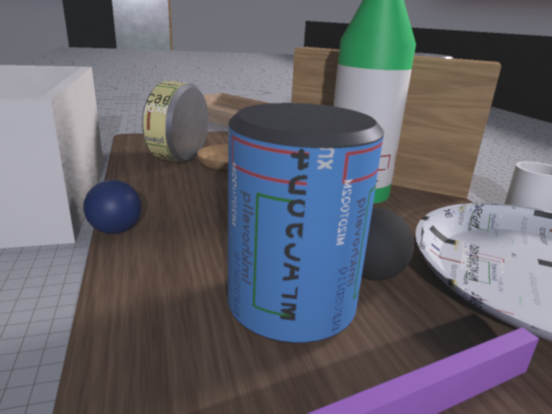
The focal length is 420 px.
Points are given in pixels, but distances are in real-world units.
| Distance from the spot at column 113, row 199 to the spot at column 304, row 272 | 16 cm |
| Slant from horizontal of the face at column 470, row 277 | 0° |
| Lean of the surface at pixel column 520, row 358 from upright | 0° |
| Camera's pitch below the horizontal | 24° |
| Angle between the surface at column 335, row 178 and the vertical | 0° |
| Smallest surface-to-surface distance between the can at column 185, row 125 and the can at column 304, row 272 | 20 cm |
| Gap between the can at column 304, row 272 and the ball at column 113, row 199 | 9 cm |
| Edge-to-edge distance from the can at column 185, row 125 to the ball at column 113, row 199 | 11 cm |
